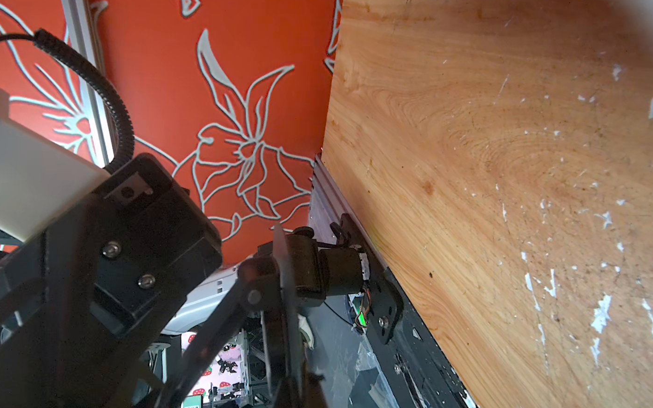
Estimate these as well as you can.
Along the camera's viewing axis, the spot at (526, 146) is 22.6 cm out.
The Euclidean distance from the spot at (407, 28) to the spot at (526, 146) measures 20.4 cm.
As the crow flies, the spot at (405, 293) to the spot at (197, 11) is 53.2 cm.
The depth of the spot at (346, 162) minus the depth of the spot at (625, 123) comes out to 35.8 cm.
The actual distance between the spot at (625, 123) and the spot at (8, 224) is close to 29.7 cm.
Between the spot at (405, 293) and the spot at (8, 224), the more distant from the lens is the spot at (405, 293).
The nearer to the camera, of the spot at (407, 28) and the spot at (197, 11), is the spot at (407, 28).
